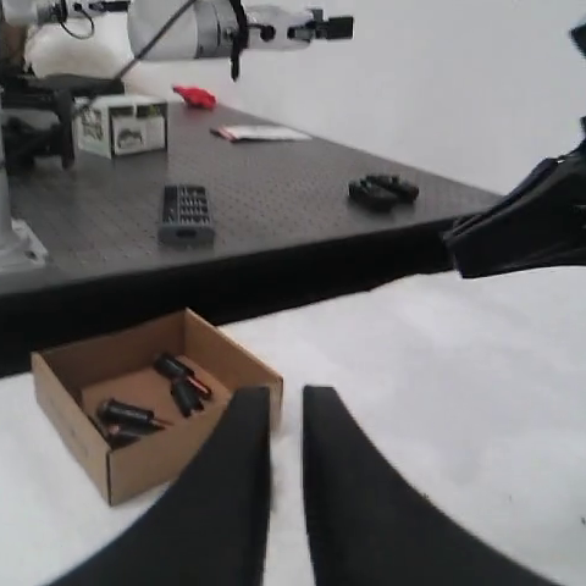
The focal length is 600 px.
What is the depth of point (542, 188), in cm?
29.6
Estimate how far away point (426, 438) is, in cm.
49.5
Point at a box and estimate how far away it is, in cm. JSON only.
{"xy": [149, 471], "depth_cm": 41.6}
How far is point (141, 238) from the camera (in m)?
0.726
